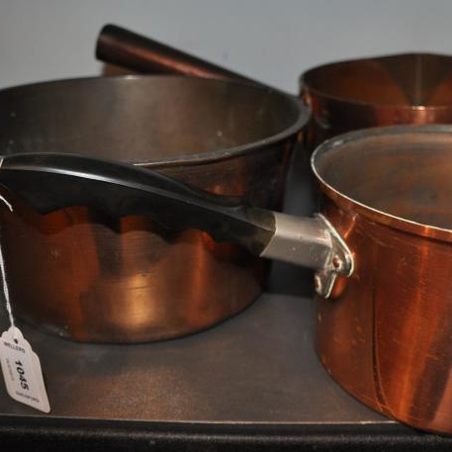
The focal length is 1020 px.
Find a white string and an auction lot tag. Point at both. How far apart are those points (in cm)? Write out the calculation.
White string: at (0, 249), depth ~ 50.7 cm
Auction lot tag: at (22, 370), depth ~ 51.1 cm
Gap in the image plane ~ 6.1 cm
Depth gap = 51.1 - 50.7 = 0.4 cm
Straight-line distance = sqrt(gap in the image plane**2 + depth gap**2) = sqrt(6.1**2 + 0.4**2) = 6.1 cm
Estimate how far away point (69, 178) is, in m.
0.46
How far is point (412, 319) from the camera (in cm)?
47.1
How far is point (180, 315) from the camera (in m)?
0.55
